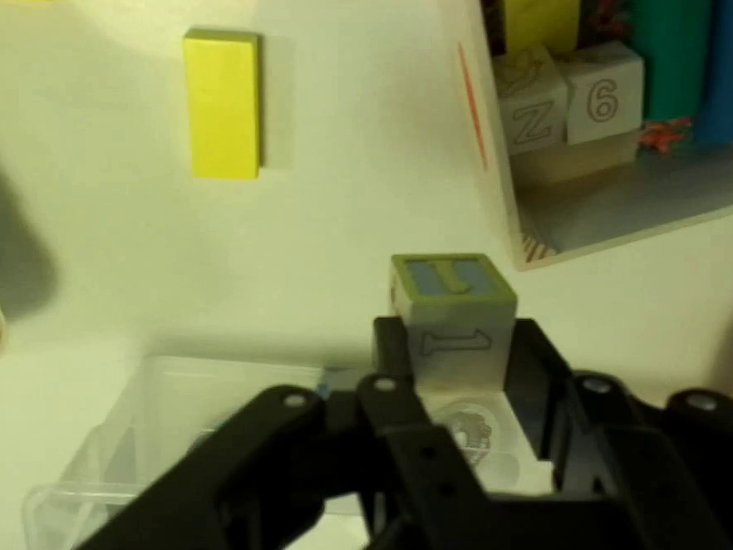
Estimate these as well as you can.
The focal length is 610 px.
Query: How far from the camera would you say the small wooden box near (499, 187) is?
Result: 235 mm
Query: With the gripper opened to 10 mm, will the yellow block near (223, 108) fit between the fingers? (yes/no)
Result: no
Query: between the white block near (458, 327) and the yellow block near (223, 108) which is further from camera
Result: the yellow block
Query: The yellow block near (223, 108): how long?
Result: 61 mm
